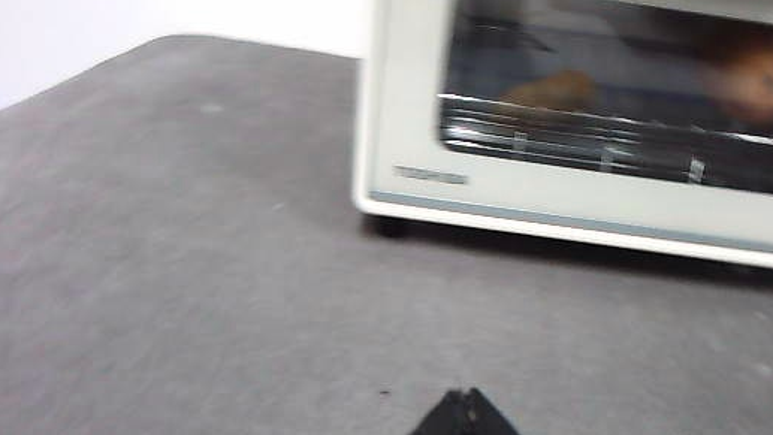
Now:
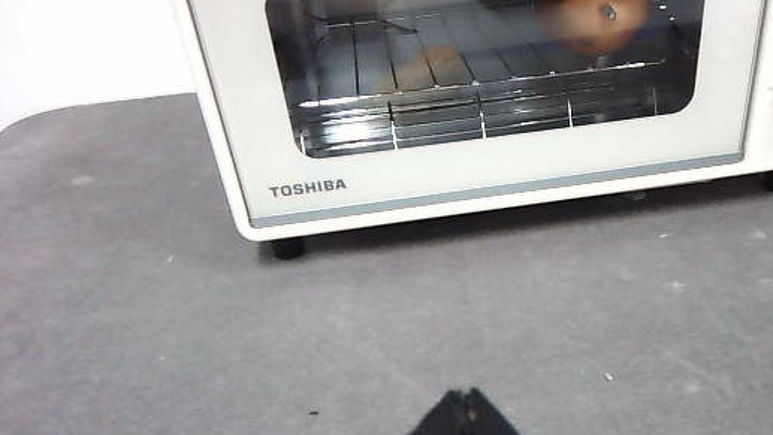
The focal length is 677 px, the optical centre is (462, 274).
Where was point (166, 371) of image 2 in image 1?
[256, 312]
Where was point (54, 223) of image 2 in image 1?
[178, 143]
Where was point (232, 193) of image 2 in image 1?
[360, 161]
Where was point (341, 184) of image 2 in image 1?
[461, 180]
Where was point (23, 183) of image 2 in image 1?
[155, 97]
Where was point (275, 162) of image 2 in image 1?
[408, 143]
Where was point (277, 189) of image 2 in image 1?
[402, 168]
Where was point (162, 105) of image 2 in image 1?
[295, 58]
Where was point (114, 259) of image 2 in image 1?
[226, 192]
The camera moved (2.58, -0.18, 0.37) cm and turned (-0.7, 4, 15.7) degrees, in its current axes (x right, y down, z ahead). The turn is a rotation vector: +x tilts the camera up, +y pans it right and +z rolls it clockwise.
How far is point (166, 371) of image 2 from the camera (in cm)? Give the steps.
Match in image 1: (256, 312)
Lens distortion: small
Without the rotation = (256, 312) rotated by (0.7, -4, -15.7) degrees = (221, 367)
Disparity in x = 221 - 166 = 55 px
Pixels from centre = 221 - 462 = -241 px
Depth = (focal length * move right - pixels from centre * move ahead) / disparity = (677 * 2.58 - (-241) * 0.37) / 55 = (1746.66 - (-89.17)) / 55 = 1835.83 / 55 = 33.4 cm
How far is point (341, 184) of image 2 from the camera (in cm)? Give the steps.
Match in image 1: (461, 180)
Lens distortion: small
Without the rotation = (461, 180) rotated by (0.7, -4, -15.7) degrees = (387, 182)
Disparity in x = 387 - 341 = 46 px
Pixels from centre = 387 - 462 = -75 px
Depth = (focal length * move right - pixels from centre * move ahead) / disparity = (677 * 2.58 - (-75) * 0.37) / 46 = (1746.66 - (-27.75)) / 46 = 1774.41 / 46 = 38.6 cm
